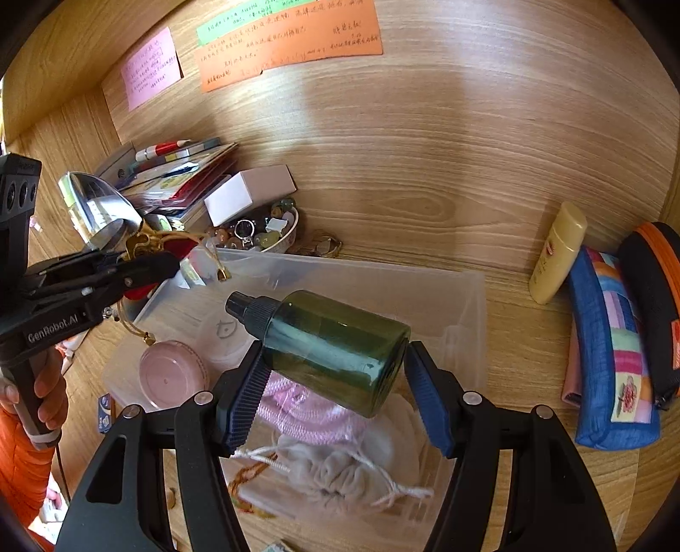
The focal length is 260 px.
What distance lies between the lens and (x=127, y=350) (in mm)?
250

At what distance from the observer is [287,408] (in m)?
0.147

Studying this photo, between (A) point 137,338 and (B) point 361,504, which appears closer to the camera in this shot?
(B) point 361,504

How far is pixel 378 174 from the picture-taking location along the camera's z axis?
0.242m

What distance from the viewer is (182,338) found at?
10.01 inches

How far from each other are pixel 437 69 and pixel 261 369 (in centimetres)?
24.1

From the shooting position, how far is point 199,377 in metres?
0.176

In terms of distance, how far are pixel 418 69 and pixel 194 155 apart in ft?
0.806

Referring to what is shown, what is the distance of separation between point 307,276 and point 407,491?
16.4cm

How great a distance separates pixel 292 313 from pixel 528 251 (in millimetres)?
260

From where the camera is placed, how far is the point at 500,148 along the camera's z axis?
0.569ft

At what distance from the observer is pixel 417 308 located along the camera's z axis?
0.193 m

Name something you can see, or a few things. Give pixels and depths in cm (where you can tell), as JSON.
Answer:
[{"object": "patchwork pouch", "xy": [612, 357]}, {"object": "yellow bottle", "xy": [557, 253], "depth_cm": 16.9}, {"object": "white drawstring bag", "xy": [336, 471], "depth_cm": 10.7}, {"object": "bin", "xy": [463, 306], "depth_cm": 17.4}, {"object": "dark green spray bottle", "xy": [327, 344], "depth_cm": 9.8}, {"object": "black-orange case", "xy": [655, 297]}]

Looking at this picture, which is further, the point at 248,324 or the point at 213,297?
the point at 213,297

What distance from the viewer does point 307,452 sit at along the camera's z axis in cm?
12.2

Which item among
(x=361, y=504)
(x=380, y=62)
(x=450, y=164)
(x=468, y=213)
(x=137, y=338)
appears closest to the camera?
(x=361, y=504)

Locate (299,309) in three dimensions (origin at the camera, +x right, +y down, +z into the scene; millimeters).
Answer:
(-15, 11, 110)

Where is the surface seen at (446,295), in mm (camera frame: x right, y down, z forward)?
(78, 9, 173)
